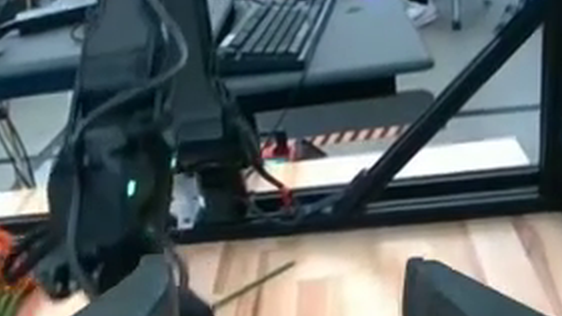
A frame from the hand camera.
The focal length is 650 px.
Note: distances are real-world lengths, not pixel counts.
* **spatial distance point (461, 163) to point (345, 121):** 26.4 cm
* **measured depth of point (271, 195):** 77.0 cm
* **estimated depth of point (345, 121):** 102.7 cm
